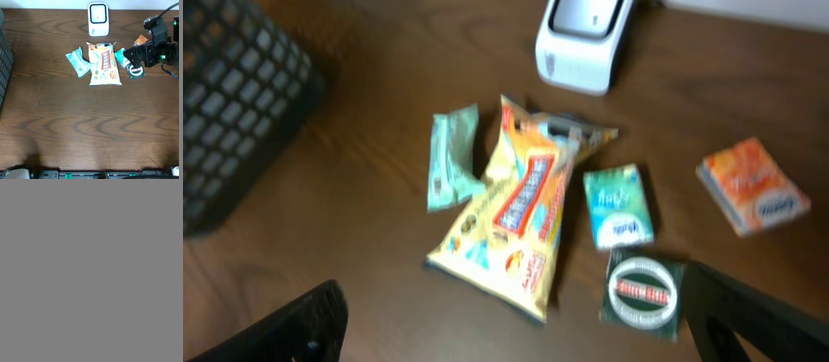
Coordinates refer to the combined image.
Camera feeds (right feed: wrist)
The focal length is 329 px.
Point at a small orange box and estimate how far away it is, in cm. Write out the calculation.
Pixel: (750, 187)
Edge pixels: (727, 149), (778, 224)
Apparent span = √((778 - 727)² + (224 - 149)²) = 91 px
Physical span ≈ 7.5 cm
Distance = focal length × physical span / apparent span = 329 × 7.5 / 91 = 27.1 cm
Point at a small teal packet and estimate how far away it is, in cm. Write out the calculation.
Pixel: (619, 205)
Edge pixels: (612, 168), (625, 245)
Apparent span = √((625 - 612)² + (245 - 168)²) = 78 px
Physical span ≈ 7.4 cm
Distance = focal length × physical span / apparent span = 329 × 7.4 / 78 = 31.2 cm
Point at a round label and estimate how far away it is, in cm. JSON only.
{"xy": [646, 293], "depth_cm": 28.1}
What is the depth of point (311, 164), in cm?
48.7
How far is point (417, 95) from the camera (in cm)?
46.7
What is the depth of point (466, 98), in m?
0.438
